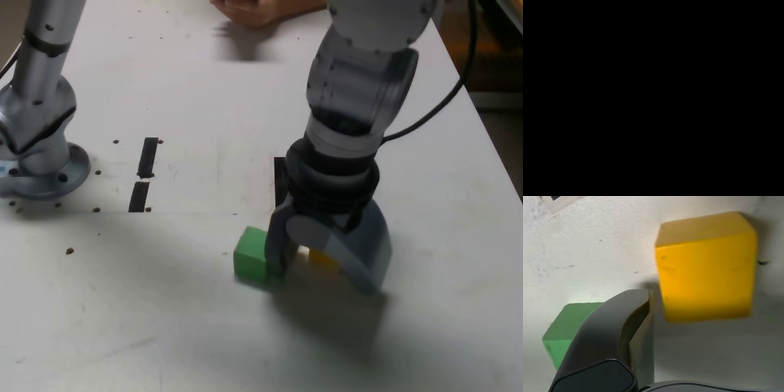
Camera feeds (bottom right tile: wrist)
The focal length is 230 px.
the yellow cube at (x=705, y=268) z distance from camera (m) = 0.10
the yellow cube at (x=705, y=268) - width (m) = 0.04
